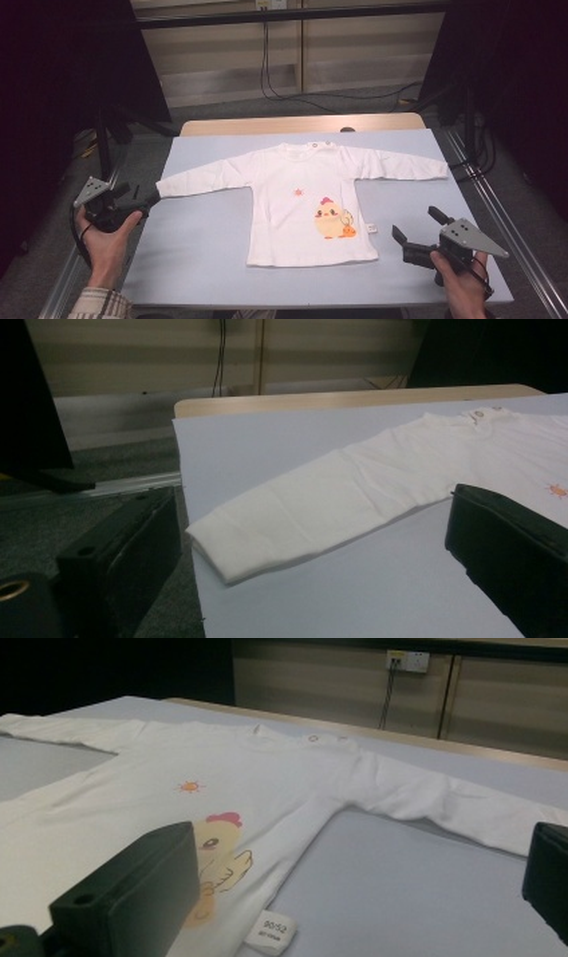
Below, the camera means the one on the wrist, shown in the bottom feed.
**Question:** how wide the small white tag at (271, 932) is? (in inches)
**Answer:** around 0.9 in

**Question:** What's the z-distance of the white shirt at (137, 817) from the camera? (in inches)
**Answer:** around 11.0 in

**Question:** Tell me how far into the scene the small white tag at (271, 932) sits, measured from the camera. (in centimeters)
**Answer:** around 18.3 cm

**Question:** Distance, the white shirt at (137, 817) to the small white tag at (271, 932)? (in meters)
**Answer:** around 0.169 m

